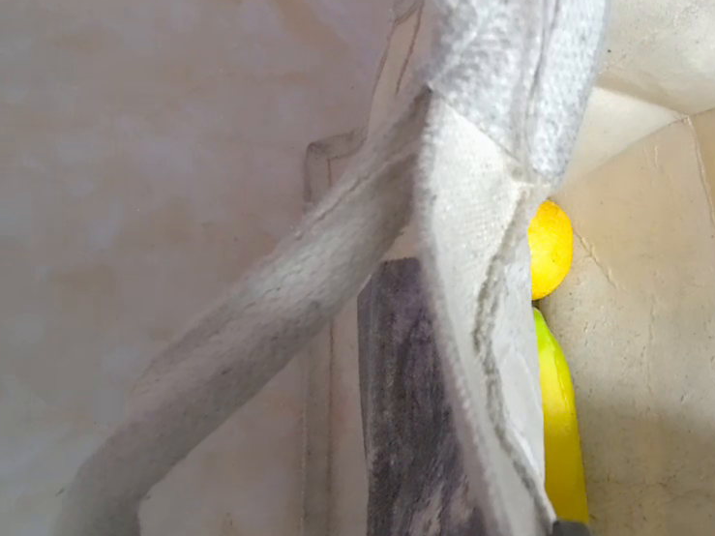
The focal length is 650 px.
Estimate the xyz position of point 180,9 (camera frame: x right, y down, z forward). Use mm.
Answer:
(-93, -137, 392)

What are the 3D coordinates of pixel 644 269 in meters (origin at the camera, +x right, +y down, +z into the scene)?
(0.154, 0.001, 0.324)

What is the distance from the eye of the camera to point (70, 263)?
13.52 inches

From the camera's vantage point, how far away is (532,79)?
0.295 feet

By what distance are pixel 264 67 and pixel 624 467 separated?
288mm

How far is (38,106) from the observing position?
36.1 cm

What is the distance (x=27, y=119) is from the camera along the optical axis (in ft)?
1.177

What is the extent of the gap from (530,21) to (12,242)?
1.004ft

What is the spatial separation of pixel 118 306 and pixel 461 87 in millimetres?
282

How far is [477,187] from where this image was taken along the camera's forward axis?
0.089 meters

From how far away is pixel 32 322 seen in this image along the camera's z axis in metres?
0.334

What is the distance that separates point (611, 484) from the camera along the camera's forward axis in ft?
1.081

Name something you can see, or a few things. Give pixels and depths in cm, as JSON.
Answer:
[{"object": "banana", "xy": [561, 431], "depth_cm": 33.4}]

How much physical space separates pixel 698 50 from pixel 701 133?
0.079m

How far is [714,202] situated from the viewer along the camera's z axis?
0.286 m
